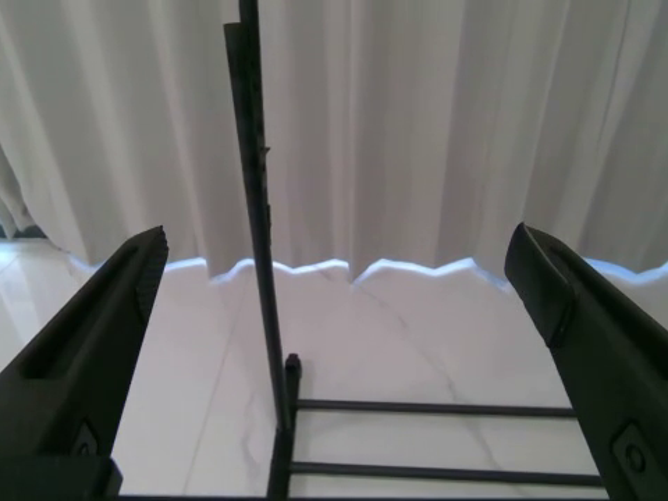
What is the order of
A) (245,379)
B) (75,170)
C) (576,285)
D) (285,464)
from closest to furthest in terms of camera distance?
(576,285), (285,464), (245,379), (75,170)

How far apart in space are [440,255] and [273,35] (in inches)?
29.06

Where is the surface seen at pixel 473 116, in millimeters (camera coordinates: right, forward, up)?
(336, 1116, 323)

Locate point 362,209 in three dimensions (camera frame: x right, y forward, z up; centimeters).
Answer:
(7.6, 123.1, 10.9)

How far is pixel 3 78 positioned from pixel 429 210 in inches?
46.37

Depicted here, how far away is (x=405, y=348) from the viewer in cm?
109.8

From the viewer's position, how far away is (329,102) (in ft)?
3.659

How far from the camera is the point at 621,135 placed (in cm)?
111.9

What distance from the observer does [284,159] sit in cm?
118.6

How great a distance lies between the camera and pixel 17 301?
47.82 inches

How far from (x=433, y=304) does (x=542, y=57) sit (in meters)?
0.636

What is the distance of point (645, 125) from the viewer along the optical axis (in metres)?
1.118

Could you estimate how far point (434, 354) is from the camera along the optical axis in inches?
42.75

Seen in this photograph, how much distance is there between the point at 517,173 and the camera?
1.161 metres

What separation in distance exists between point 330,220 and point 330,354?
39.2cm

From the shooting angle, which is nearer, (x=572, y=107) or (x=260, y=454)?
(x=260, y=454)

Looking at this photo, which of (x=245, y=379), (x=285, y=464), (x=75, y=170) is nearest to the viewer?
(x=285, y=464)

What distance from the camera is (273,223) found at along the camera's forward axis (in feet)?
4.191

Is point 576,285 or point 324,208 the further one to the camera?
point 324,208

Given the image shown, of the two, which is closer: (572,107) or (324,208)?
(572,107)

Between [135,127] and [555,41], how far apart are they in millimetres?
1016

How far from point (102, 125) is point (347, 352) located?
2.883ft

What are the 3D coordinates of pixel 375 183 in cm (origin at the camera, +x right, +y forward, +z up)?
(10.8, 121.6, 17.8)
